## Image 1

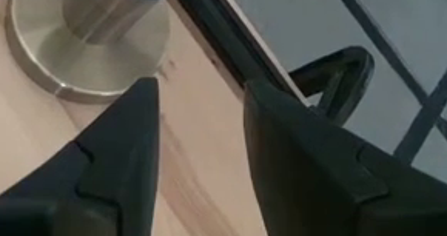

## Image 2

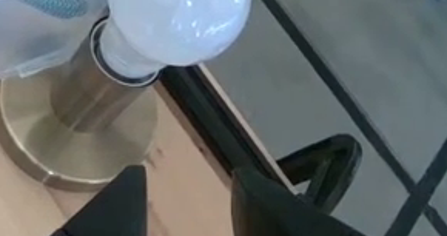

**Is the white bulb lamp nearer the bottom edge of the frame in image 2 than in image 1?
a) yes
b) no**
a

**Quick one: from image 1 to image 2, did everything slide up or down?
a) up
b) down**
b

